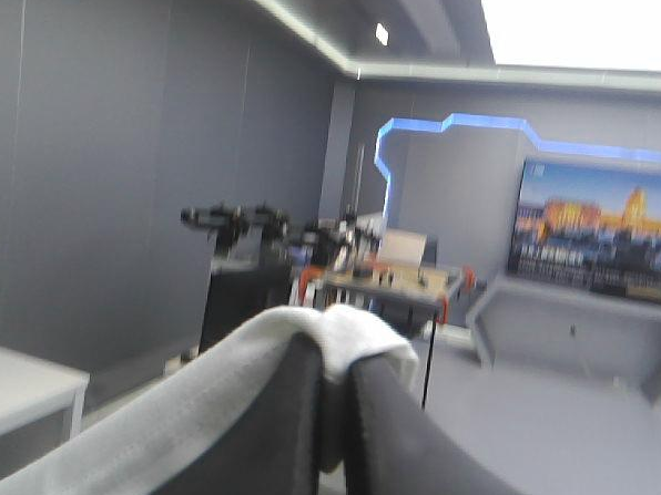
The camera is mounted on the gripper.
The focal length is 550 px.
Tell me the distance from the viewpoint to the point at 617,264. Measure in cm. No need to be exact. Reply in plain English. Close to 501 centimeters.
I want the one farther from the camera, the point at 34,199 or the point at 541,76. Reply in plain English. The farther one is the point at 541,76.
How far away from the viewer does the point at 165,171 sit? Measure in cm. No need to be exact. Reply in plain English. The point at 165,171 sits about 364 centimeters away.
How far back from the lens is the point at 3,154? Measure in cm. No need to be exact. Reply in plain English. I'd estimate 255 centimeters.
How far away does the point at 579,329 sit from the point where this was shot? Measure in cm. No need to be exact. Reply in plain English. Its depth is about 498 centimeters.
